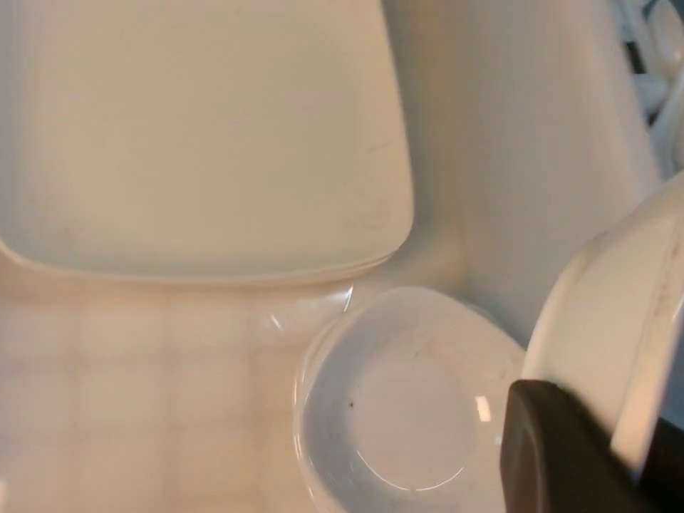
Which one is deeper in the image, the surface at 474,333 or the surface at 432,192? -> surface at 432,192
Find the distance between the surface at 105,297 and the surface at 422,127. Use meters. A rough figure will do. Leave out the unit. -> 0.23
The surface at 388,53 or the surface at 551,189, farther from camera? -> surface at 388,53
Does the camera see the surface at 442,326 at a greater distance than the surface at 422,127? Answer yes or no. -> No.
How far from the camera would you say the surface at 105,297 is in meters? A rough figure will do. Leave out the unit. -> 0.35
